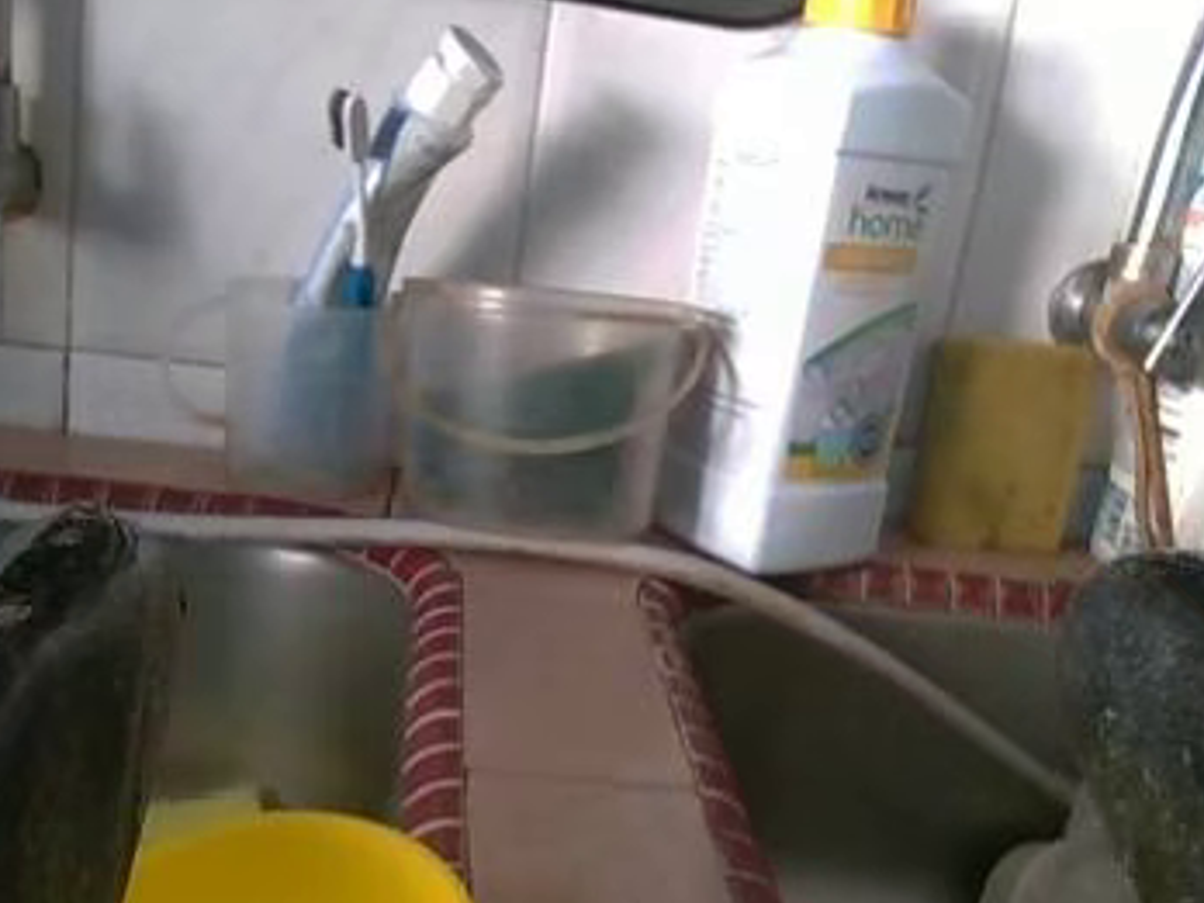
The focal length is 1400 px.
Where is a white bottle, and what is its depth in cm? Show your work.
Position in the image: (835, 153)
Opposite edges: (696, 250), (918, 282)
Size in the image = sqrt((918 - 696)**2 + (282 - 250)**2) = 224 px
Actual size ~ 8.4 cm
Distance from the camera = focal length * actual size / size in the image = 1400 * 8.4 / 224 = 52.5 cm
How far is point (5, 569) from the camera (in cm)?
8.3
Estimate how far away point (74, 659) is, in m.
0.079
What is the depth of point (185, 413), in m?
0.606
